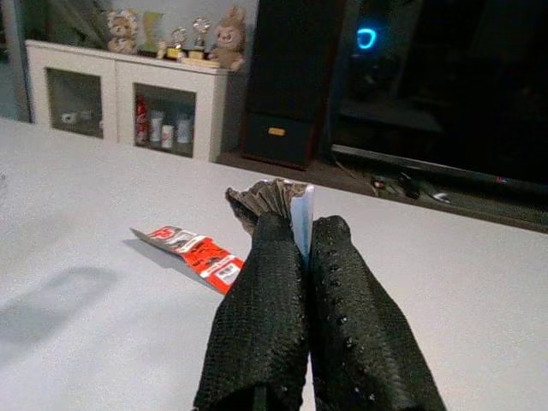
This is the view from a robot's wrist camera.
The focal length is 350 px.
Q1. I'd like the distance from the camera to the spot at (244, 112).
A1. 44.7in

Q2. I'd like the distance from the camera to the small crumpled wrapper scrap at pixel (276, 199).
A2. 3.8in

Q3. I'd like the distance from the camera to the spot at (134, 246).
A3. 15.4in

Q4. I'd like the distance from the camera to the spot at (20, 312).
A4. 10.8in

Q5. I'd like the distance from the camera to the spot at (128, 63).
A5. 44.5in

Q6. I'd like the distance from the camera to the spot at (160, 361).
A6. 9.9in

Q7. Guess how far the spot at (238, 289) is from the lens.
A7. 2.6in

